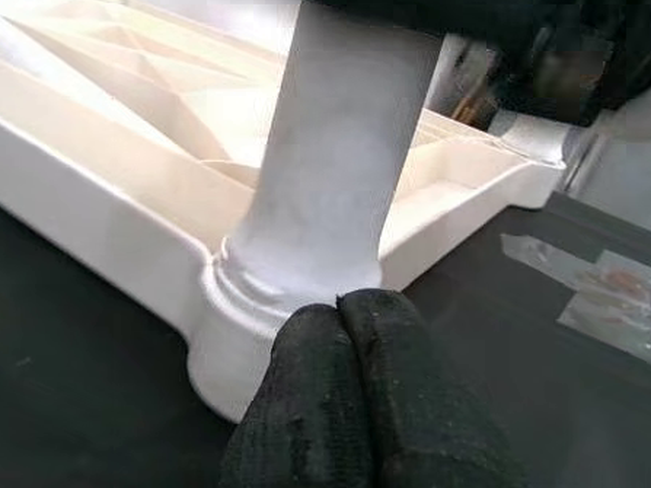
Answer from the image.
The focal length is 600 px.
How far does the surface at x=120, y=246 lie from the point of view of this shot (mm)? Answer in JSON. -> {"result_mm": 173}
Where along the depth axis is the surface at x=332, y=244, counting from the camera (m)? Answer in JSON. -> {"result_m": 0.132}
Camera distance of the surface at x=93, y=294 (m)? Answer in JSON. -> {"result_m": 0.195}
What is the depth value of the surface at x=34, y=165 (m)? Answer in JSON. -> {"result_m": 0.182}
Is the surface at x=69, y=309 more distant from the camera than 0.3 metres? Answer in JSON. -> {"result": false}
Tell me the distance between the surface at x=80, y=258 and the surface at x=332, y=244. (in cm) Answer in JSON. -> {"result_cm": 9.6}
